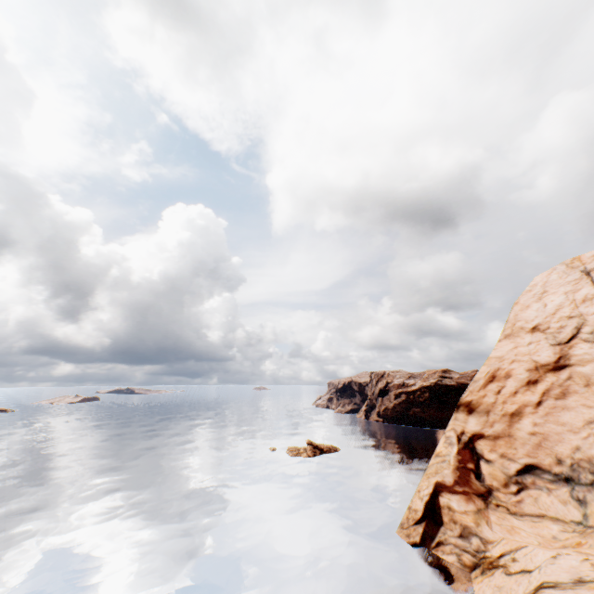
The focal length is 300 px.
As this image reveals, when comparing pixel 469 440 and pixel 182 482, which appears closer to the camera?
pixel 469 440

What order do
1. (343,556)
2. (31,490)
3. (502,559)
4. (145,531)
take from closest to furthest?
(502,559)
(343,556)
(145,531)
(31,490)

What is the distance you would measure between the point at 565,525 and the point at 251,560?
24.8 metres

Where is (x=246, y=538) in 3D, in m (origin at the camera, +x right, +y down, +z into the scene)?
(-4.47, 21.38, 26.27)

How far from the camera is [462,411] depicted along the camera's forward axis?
1372 inches

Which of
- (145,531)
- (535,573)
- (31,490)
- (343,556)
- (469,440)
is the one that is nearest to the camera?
(535,573)

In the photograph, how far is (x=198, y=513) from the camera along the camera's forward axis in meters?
31.0

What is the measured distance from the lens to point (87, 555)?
23.8 meters

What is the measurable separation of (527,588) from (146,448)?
202 feet

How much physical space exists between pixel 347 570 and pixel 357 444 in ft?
140

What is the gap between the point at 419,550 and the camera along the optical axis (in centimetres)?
2441

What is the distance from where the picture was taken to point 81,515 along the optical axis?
3064 centimetres

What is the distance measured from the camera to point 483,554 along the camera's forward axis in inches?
870

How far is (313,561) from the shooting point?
23.1 metres

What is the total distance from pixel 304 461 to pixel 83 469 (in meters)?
34.4

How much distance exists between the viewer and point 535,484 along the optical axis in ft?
87.5

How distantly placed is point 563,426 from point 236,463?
142ft

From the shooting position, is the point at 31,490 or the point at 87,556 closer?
the point at 87,556

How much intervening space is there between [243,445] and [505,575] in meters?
50.1

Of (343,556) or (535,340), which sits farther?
(535,340)

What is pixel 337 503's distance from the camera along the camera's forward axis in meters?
33.5

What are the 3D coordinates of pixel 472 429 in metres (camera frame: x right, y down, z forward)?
(19.52, 14.68, 32.97)

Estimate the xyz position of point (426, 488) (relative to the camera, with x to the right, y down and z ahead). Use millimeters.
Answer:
(12302, 18210, 28219)
